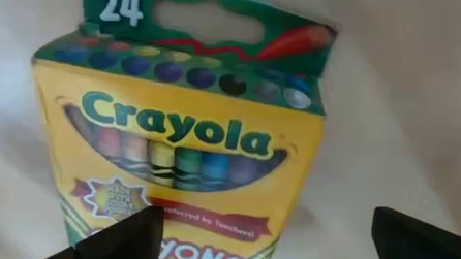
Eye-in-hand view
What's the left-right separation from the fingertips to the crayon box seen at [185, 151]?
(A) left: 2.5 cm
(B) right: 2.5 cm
(A)

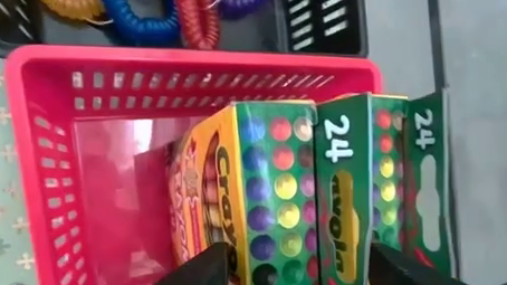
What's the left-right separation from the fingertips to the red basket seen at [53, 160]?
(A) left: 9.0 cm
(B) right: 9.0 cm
(A)

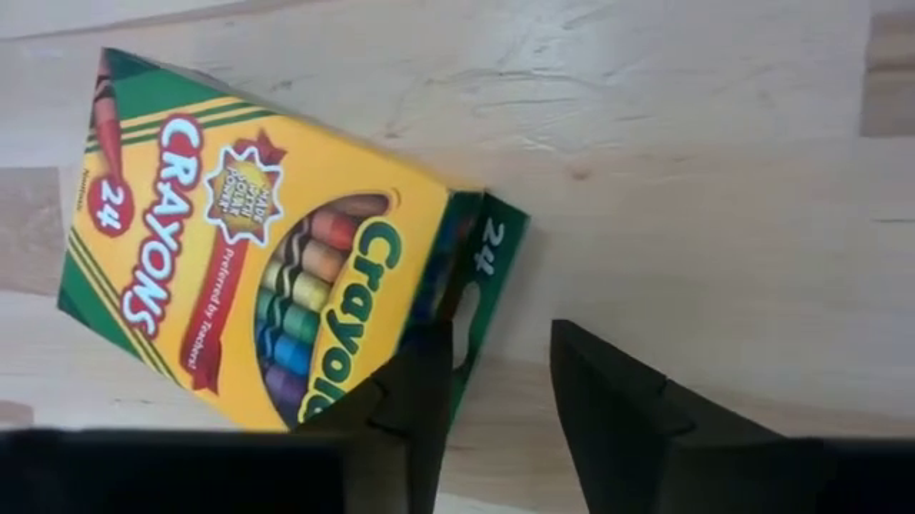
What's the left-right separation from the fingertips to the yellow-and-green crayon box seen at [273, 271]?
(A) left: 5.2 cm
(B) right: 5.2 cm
(A)

